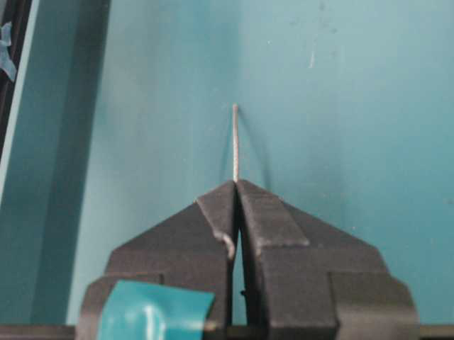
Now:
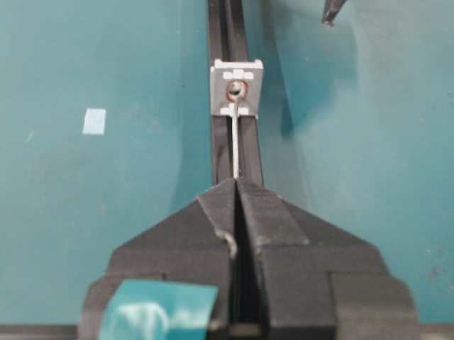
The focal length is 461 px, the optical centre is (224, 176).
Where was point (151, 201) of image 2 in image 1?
out of view
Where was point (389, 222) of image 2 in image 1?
[176, 177]
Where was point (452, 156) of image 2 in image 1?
[284, 94]
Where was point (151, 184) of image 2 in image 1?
out of view
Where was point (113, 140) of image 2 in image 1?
out of view
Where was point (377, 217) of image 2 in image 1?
[165, 170]
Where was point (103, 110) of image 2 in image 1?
out of view
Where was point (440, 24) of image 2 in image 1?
out of view
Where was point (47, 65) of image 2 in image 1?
out of view
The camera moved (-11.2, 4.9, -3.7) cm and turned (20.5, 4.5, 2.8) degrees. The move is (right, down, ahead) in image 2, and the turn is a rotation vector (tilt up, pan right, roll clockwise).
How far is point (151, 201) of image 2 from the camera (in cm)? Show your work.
Same point in image 1: out of view, so can't triangulate
Depth by eye: about 21.4 cm
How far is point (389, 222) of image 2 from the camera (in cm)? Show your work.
Same point in image 1: (176, 177)
Lens distortion: small
Corrected for the turn = (176, 177) rotated by (-20.5, -4.5, -2.8) degrees = (138, 354)
Disparity in x = 138 - 389 = -251 px
Pixels from centre = 138 - 224 = -86 px
Depth = (focal length * move right - pixels from centre * move ahead) / disparity = (461 * (-11.2) - (-86) * (-3.7)) / (-251) = (-5163.2 - 318.2) / (-251) = -5481.4 / (-251) = 21.8 cm
